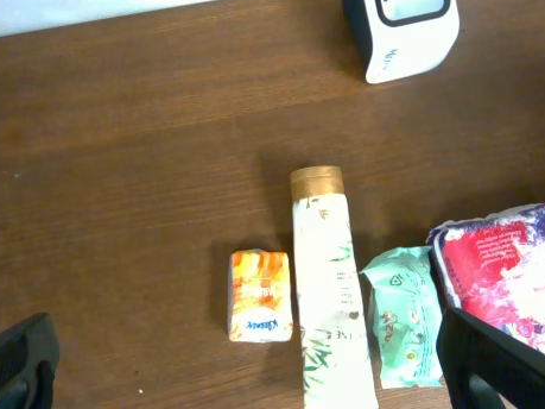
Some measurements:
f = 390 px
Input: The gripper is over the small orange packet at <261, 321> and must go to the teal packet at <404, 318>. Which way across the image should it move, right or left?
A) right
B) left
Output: A
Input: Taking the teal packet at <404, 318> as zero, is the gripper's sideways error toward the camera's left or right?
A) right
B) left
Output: B
